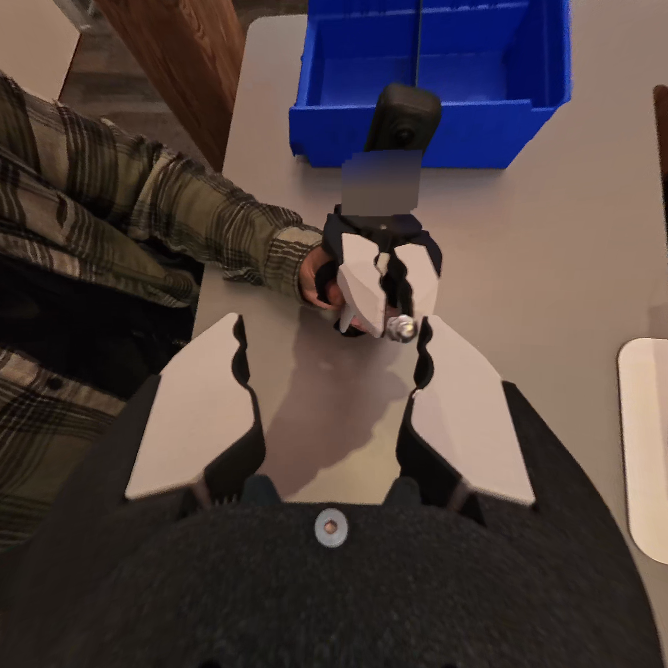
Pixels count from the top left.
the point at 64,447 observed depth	27 centimeters
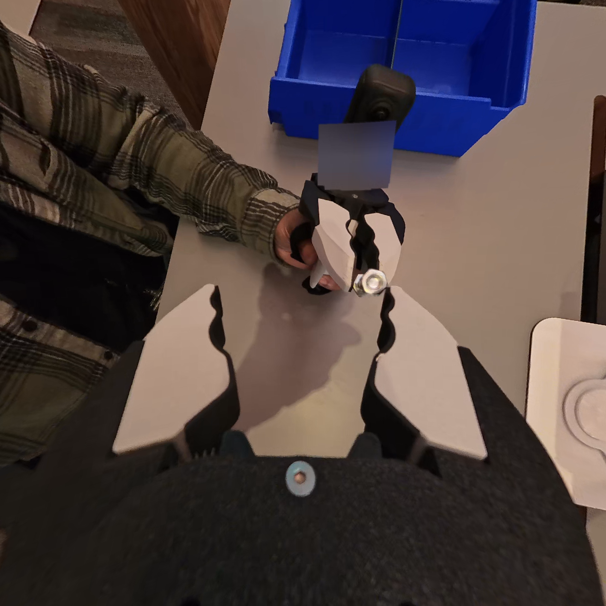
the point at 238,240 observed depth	37 centimeters
